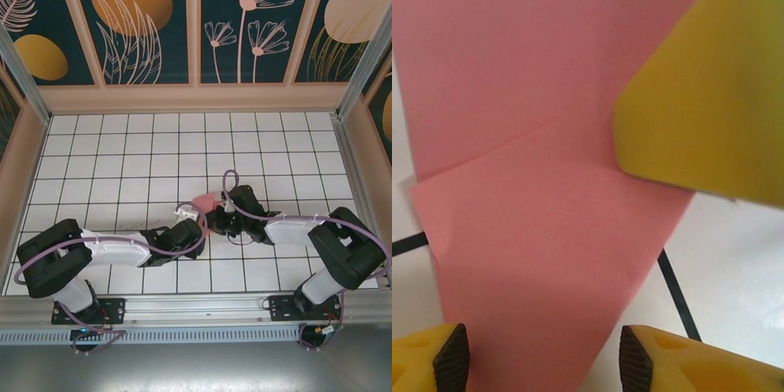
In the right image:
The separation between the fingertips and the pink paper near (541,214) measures 3.8cm.
